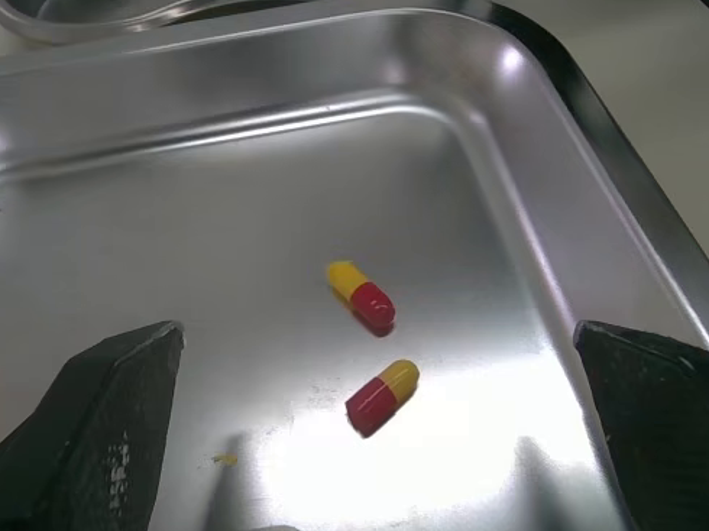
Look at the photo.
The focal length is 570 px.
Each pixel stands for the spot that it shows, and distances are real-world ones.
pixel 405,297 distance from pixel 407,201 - 3.4 cm.
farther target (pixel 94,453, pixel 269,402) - Pixel 269,402.
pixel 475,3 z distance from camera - 16.8 cm.
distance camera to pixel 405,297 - 14.3 cm.
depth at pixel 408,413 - 12.4 cm.
